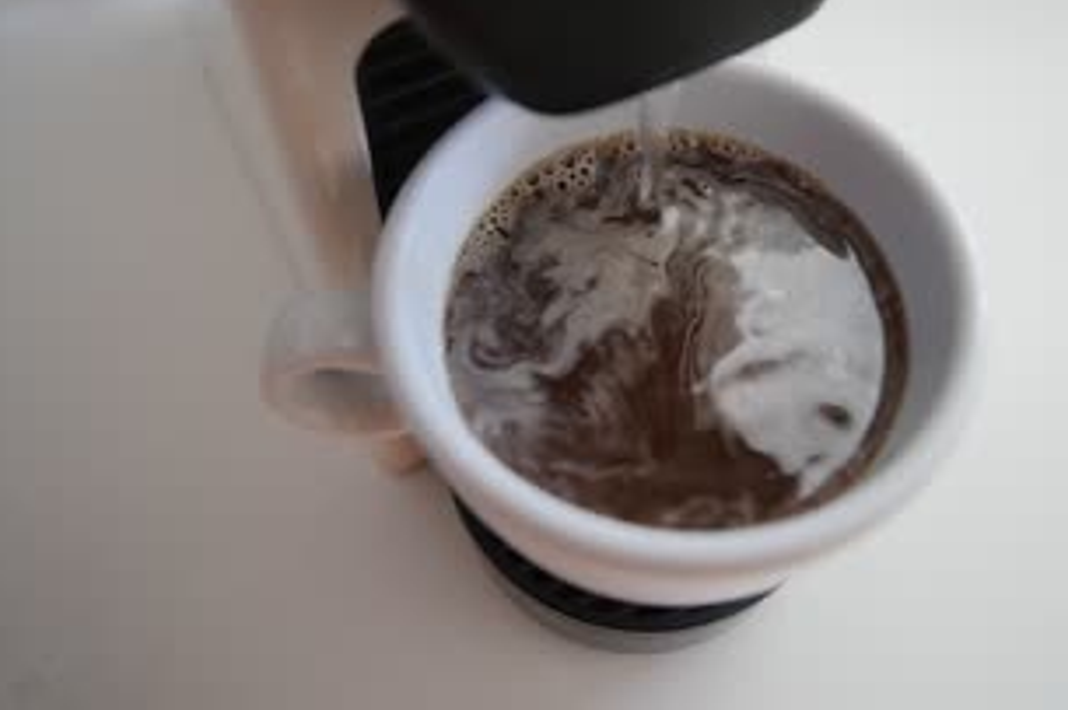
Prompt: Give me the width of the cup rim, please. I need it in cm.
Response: 8.4

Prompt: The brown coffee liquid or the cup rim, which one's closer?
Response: cup rim

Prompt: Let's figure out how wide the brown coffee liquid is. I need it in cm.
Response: 8.2

